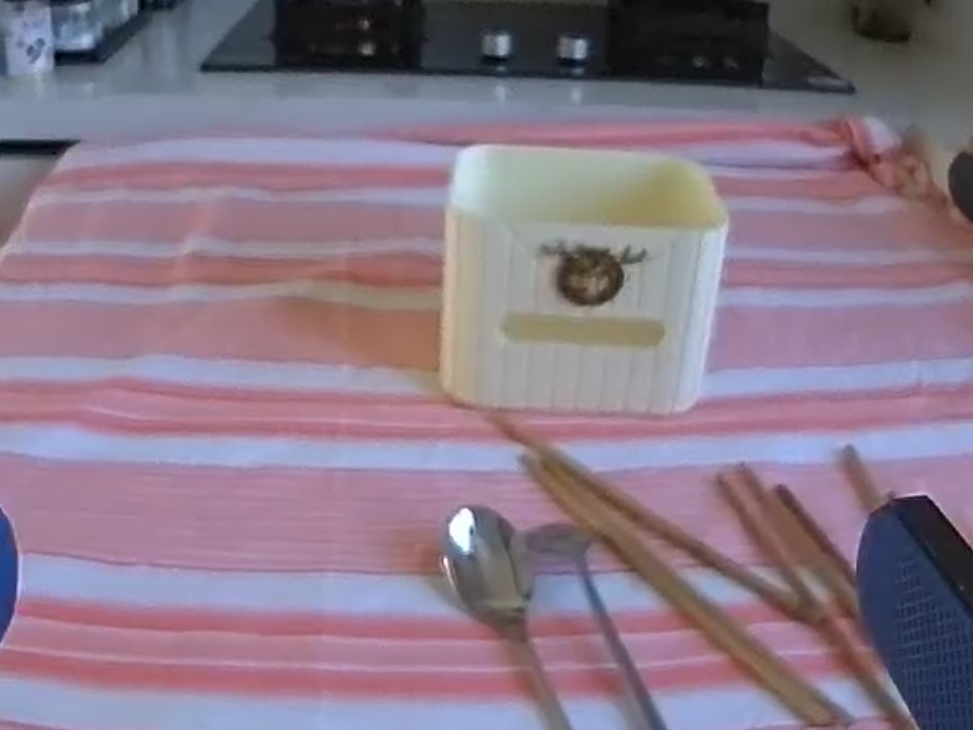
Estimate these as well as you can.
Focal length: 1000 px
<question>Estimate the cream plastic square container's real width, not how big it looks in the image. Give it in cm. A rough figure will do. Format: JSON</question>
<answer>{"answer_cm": 16}</answer>
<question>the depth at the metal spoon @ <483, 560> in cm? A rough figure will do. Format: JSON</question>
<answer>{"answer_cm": 45}</answer>
